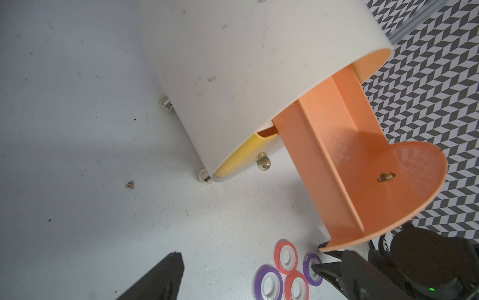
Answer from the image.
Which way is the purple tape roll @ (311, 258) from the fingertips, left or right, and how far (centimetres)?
The horizontal offset in the image from the tool tip to the purple tape roll @ (311, 258) is 13.3 centimetres to the right.
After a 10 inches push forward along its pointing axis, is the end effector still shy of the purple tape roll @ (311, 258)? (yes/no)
No.
